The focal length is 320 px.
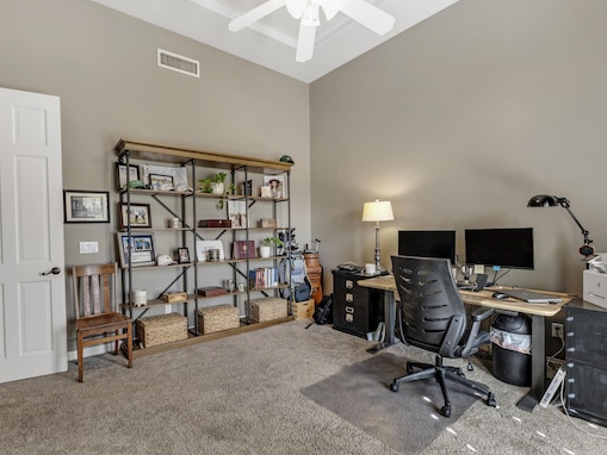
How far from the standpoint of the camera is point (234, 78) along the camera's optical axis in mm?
4366

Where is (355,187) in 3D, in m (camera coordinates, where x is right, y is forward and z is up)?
(0.72, 4.63, 0.57)

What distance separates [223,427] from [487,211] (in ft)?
10.3

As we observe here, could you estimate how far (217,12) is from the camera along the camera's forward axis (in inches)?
140

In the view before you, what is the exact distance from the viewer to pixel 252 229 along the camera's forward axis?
14.1 feet

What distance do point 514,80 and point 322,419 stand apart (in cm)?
346

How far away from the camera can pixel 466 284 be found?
3119 millimetres

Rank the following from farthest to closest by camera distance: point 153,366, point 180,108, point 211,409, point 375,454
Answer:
point 180,108 > point 153,366 > point 211,409 > point 375,454

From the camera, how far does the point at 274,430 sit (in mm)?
2004

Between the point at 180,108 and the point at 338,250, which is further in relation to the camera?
the point at 338,250

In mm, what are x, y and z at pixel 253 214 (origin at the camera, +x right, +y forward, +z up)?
(-744, 4522, 179)

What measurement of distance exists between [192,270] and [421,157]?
122 inches

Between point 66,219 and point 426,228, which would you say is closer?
point 66,219

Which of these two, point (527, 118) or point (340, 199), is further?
point (340, 199)

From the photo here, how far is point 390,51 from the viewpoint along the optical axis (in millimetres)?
4184

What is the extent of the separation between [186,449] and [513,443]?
1942mm

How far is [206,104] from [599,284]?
4.20m

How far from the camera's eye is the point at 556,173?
303 cm

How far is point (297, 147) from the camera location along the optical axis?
514 centimetres

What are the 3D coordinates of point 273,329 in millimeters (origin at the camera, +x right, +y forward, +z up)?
(-401, 4015, -1307)

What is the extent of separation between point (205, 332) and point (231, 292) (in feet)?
1.88

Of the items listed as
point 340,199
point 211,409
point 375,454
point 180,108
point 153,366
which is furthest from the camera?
point 340,199

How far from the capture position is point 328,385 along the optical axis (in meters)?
2.63
